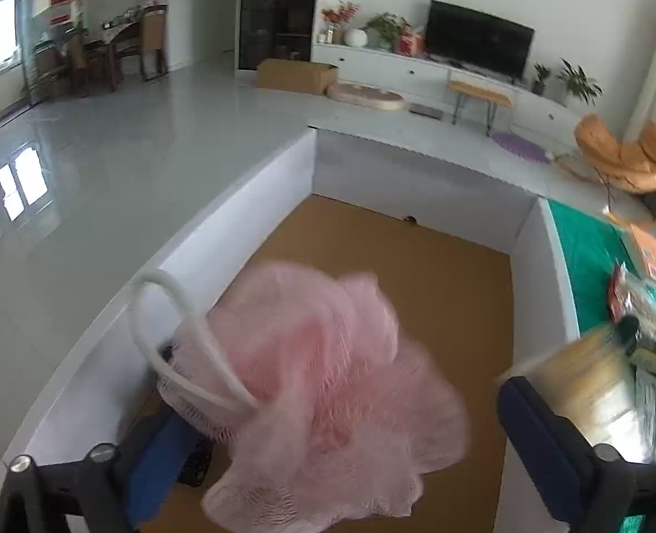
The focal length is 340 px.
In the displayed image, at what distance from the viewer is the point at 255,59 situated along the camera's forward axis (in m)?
3.042

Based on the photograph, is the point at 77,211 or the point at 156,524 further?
the point at 77,211

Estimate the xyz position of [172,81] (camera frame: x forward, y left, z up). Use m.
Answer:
(3.127, 1.733, 2.032)

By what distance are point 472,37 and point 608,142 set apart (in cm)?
143.5

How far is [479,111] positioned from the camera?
2497mm

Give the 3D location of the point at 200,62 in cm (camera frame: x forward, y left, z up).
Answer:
(374.4, 171.1, 267.4)

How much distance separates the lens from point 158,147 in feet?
6.502

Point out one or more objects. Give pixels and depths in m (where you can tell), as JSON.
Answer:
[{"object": "pink mesh bath pouf", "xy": [324, 399]}, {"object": "white box", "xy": [258, 209], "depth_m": 0.339}]

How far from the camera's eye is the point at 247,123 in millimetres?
2217

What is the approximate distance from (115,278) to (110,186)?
0.782 meters

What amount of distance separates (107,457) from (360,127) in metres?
2.383

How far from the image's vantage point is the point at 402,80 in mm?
2636

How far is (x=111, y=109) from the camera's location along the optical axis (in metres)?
2.587

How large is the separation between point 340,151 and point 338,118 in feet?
6.940

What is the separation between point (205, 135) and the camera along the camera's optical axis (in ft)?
6.850

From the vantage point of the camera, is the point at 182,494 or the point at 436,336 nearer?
the point at 182,494

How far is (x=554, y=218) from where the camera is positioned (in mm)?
507

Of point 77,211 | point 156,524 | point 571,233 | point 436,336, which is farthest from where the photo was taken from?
point 77,211
